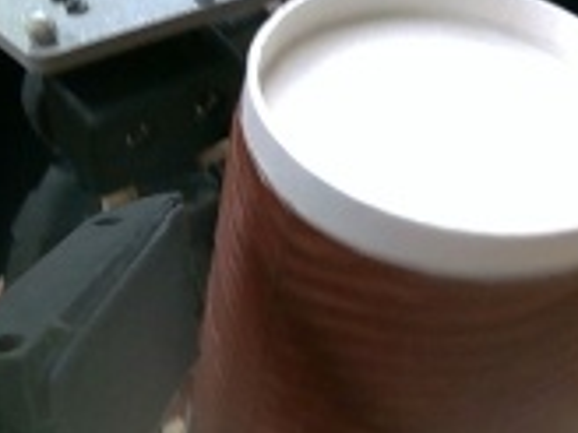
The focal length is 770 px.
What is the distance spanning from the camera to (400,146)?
0.109 meters

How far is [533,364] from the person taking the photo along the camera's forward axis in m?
0.106

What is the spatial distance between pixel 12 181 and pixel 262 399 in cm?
124.0

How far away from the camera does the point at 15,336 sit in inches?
2.83

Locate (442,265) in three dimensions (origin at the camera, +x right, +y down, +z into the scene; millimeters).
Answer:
(19, 6, 96)

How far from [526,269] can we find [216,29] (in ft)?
0.403

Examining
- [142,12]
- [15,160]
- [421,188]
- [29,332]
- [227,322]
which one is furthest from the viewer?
[15,160]

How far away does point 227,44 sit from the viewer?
0.196 metres

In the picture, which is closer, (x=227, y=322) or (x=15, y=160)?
(x=227, y=322)

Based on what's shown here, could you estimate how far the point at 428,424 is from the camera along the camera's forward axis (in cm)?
11.1

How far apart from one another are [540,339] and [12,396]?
0.221ft

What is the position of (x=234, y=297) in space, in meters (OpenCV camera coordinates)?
(-0.008, 0.013, 0.123)

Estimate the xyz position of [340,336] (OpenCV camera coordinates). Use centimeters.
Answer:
(0.7, 1.7, 10.8)

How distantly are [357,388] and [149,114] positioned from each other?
0.335ft

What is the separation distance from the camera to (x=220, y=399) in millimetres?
135

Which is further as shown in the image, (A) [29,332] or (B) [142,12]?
(B) [142,12]

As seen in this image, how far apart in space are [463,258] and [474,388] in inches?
0.92

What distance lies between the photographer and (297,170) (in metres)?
0.100

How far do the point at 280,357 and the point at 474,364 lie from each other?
0.097 feet

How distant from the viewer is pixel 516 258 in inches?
3.74

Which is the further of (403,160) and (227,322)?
(227,322)

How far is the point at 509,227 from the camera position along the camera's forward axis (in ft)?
0.312

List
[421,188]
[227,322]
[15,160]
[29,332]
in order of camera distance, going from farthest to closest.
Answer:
[15,160]
[227,322]
[421,188]
[29,332]
